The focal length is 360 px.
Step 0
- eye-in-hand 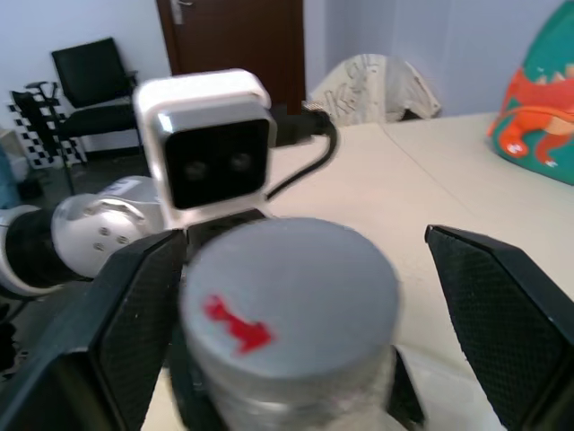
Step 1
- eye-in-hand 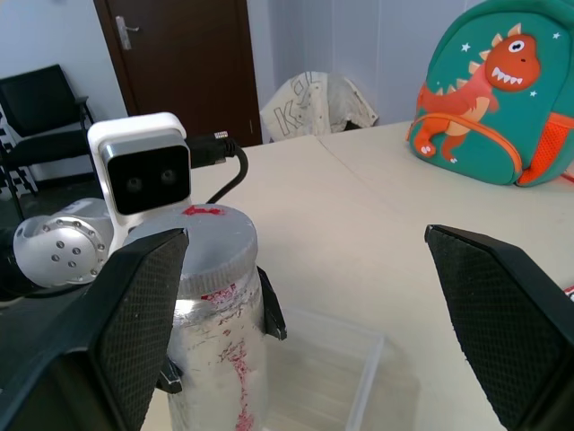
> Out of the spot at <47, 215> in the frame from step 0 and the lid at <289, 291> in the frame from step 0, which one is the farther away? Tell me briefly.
The spot at <47, 215> in the frame from step 0, it's more distant.
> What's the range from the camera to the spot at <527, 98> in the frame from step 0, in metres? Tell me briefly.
Estimated at 0.534 m.
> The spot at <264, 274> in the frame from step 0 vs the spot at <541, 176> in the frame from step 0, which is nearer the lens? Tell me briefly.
It looks like the spot at <264, 274> in the frame from step 0 is nearer.
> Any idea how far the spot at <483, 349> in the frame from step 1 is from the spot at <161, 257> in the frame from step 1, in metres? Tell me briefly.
~0.074 m
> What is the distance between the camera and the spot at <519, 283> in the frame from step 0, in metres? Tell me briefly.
About 0.065 m.
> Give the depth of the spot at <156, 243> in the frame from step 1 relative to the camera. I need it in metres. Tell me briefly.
It's roughly 0.082 m from the lens.
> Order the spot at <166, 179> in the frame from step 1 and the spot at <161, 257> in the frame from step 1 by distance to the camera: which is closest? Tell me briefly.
The spot at <161, 257> in the frame from step 1, by the look of it.
